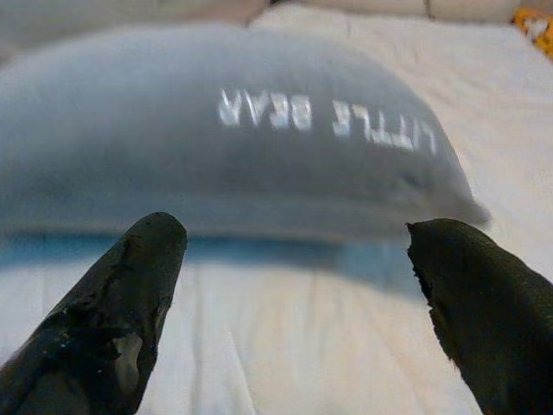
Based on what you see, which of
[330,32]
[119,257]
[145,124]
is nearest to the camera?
[119,257]

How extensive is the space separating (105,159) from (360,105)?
0.565 feet

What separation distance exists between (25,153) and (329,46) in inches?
9.23

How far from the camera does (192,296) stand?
0.286 m

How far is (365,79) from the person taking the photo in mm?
253

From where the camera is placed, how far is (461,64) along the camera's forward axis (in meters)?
0.735

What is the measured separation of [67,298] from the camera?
0.063m

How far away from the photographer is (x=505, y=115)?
58.0 centimetres

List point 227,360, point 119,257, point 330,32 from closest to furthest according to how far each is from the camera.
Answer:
point 119,257 < point 227,360 < point 330,32

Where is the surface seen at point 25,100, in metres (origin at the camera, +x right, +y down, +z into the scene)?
(-0.164, -0.070, 0.229)

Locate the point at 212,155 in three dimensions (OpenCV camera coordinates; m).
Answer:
(-0.040, -0.033, 0.225)

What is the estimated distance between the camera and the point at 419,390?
248 millimetres

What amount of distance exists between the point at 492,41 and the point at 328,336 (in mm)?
893

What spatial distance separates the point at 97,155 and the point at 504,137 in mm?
553

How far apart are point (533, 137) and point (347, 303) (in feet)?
1.482

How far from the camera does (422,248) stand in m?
0.095

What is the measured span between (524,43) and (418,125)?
2.777 ft

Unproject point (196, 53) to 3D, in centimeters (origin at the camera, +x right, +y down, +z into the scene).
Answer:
(-5.5, -10.9, 24.6)

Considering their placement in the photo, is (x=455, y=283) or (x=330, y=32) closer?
(x=455, y=283)

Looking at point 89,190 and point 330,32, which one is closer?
point 89,190

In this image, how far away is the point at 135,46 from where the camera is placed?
0.253m

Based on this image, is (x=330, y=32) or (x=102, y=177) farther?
(x=330, y=32)

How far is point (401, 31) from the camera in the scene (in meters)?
0.855
